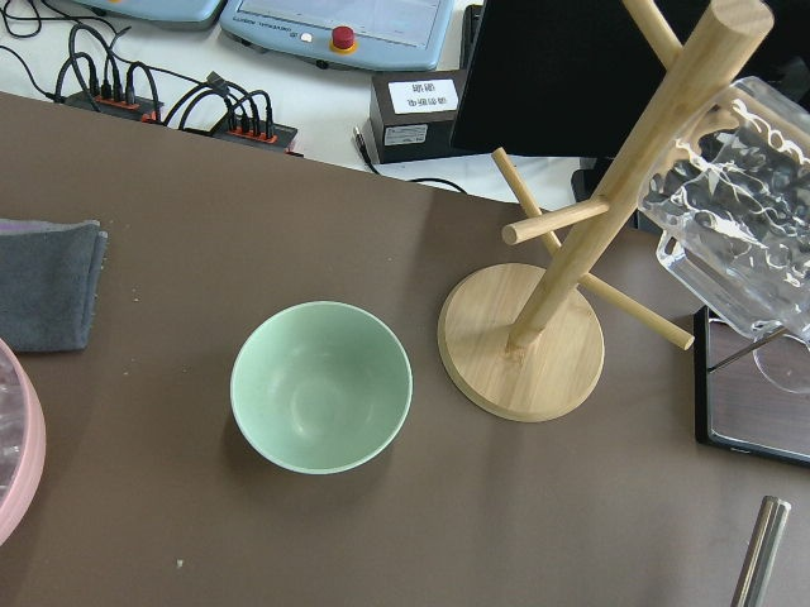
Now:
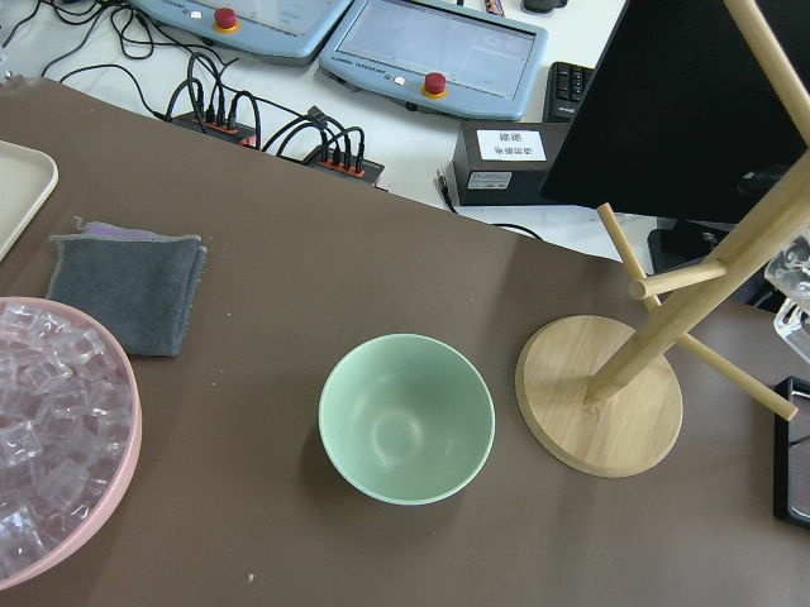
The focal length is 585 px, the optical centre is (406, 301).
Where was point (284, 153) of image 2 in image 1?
[187, 125]
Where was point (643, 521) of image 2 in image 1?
[570, 460]
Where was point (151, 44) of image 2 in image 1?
[38, 20]
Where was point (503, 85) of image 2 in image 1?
[414, 33]
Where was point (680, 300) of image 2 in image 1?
[575, 240]
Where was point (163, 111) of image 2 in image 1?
[53, 92]
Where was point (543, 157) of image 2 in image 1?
[456, 105]
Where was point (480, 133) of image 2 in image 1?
[391, 86]
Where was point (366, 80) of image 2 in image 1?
[271, 40]
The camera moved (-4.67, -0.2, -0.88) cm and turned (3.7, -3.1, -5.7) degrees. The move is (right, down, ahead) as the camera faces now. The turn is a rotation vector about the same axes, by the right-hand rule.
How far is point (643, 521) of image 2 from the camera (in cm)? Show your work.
Match in image 1: (570, 460)
Lens distortion: small
Corrected for the turn = (570, 460) rotated by (-3.7, 3.1, 5.7) degrees = (589, 522)
Shift in x = 589 - 643 = -54 px
Pixels from centre = 589 - 406 = 183 px
Depth = (focal length * move right - pixels from centre * move ahead) / shift = (585 * (-4.67) - 183 * (-0.88)) / (-54) = (-2731.95 - (-161.04)) / (-54) = -2570.91 / (-54) = 47.6 cm
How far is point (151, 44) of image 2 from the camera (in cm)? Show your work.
Match in image 1: (38, 20)
Lens distortion: small
Corrected for the turn = (38, 20) rotated by (-3.7, 3.1, 5.7) degrees = (116, 41)
Shift in x = 116 - 151 = -35 px
Pixels from centre = 116 - 406 = -290 px
Depth = (focal length * move right - pixels from centre * move ahead) / shift = (585 * (-4.67) - (-290) * (-0.88)) / (-35) = (-2731.95 - 255.2) / (-35) = -2987.15 / (-35) = 85.3 cm
